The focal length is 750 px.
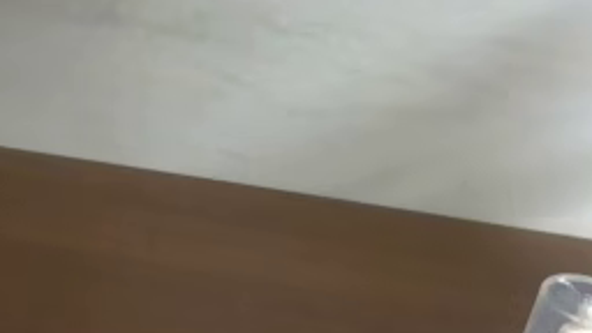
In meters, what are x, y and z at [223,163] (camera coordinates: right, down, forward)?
(-0.063, -0.002, 0.641)

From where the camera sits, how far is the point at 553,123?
0.620 meters

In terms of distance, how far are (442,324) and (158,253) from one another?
0.193m

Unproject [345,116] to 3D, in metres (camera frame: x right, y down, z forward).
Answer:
(0.038, -0.038, 0.624)

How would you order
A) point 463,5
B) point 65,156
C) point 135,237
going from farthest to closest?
point 65,156 > point 463,5 > point 135,237

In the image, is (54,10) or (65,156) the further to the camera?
(65,156)

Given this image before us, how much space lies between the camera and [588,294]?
24.8cm

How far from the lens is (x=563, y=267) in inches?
23.31

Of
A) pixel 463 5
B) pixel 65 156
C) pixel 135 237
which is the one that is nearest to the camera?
pixel 135 237

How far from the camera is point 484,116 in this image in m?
0.621

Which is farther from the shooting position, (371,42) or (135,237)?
(371,42)

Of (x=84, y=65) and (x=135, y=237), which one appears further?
(x=84, y=65)

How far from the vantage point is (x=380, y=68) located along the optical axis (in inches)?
24.00

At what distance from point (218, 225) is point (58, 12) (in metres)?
0.215

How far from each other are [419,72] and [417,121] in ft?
0.128

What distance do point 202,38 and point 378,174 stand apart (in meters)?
0.182

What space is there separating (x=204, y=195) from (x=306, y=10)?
16.3 cm

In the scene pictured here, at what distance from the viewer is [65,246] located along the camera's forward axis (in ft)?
1.624

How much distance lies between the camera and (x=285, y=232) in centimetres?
57.0

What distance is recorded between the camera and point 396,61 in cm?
60.7

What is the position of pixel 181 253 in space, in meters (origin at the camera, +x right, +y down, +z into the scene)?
(-0.080, 0.060, 0.512)

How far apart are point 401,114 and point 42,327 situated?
339 mm

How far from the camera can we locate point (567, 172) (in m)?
0.635
